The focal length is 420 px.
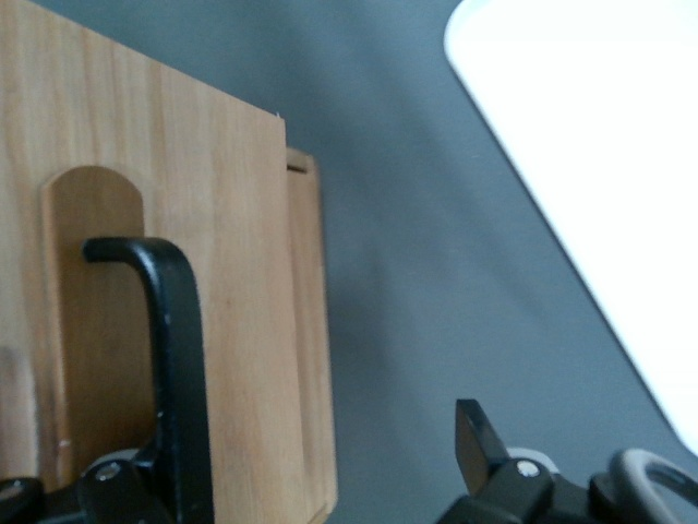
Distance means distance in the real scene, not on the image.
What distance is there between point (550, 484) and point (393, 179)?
0.983 ft

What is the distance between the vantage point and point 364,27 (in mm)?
365

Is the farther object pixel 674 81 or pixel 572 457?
pixel 572 457

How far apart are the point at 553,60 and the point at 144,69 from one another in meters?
0.274

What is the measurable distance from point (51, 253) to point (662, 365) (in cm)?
34.7

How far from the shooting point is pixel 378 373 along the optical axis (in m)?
0.383

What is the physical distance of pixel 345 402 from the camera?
40.0cm

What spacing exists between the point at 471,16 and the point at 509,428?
325mm

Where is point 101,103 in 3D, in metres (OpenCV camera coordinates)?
(-0.085, -0.054, 0.141)

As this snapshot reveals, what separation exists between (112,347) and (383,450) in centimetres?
30.9

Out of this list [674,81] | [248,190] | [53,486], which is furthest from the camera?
[674,81]

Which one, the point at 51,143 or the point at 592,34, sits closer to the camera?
the point at 51,143

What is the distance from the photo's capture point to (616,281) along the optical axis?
29.2 cm

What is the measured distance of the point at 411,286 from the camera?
36.4 centimetres

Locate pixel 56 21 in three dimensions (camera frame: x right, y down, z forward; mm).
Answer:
(-93, -75, 130)

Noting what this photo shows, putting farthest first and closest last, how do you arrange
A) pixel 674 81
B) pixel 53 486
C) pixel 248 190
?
pixel 674 81
pixel 248 190
pixel 53 486

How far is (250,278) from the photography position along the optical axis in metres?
0.202

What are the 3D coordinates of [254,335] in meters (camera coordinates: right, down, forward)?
(-0.048, 0.035, 0.203)

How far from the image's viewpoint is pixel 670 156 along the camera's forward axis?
27.3cm

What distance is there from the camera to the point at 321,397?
1.289 feet

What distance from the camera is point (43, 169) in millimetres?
124

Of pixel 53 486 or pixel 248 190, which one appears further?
pixel 248 190

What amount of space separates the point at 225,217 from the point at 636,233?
0.269m
